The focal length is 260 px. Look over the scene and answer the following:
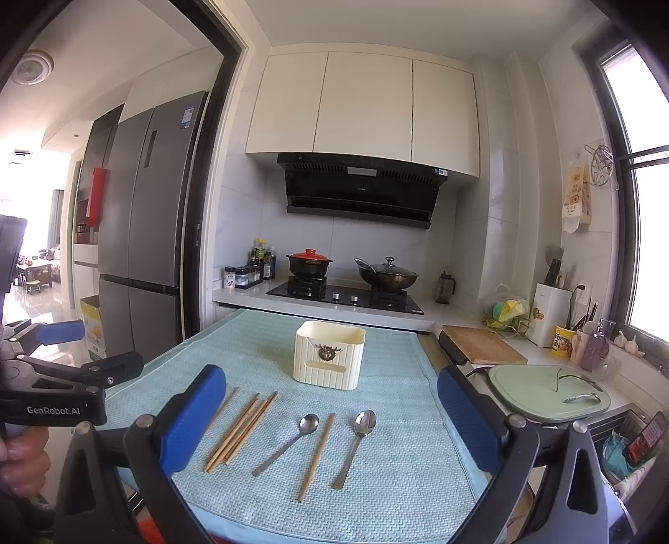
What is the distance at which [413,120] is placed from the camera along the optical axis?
107.4 cm

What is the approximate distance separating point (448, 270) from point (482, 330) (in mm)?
725

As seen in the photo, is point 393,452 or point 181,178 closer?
point 393,452

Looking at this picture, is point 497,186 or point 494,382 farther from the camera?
point 497,186

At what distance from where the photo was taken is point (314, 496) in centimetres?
28.1

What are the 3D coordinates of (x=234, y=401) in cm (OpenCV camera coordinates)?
(-20.5, 23.8, 48.8)

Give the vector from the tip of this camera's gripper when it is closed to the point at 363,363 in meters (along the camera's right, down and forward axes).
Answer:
(0.099, 0.183, 0.613)

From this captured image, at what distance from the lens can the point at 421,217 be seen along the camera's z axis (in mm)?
1426

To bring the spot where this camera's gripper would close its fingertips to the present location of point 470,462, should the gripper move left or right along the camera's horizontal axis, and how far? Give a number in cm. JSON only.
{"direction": "right", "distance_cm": 25.6}

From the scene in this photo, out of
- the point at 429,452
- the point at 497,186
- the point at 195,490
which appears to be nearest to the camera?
the point at 195,490

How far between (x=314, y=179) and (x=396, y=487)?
4.695ft

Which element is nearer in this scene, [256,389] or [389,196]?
[256,389]

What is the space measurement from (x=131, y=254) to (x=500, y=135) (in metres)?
2.093

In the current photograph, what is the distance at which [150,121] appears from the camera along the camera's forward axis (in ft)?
3.244

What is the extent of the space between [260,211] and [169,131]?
805mm

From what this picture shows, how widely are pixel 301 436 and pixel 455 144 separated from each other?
4.598 ft

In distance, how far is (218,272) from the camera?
3.879ft

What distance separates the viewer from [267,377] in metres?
0.606

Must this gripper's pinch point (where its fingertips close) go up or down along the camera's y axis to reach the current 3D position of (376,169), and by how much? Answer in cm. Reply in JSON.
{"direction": "up", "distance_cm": 64.3}

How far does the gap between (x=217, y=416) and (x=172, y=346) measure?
977 mm

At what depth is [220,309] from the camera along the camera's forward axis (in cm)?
116.5

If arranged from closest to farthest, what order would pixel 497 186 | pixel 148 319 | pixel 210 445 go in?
pixel 210 445, pixel 497 186, pixel 148 319

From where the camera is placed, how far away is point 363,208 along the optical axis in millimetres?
1456

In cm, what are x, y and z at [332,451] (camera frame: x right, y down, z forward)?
(0.4, 28.2, 38.5)

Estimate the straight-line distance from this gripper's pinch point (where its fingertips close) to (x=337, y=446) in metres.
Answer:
0.364

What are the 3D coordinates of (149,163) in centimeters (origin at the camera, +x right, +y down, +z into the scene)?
(-100.0, -69.6, 102.9)

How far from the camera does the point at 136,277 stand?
1145mm
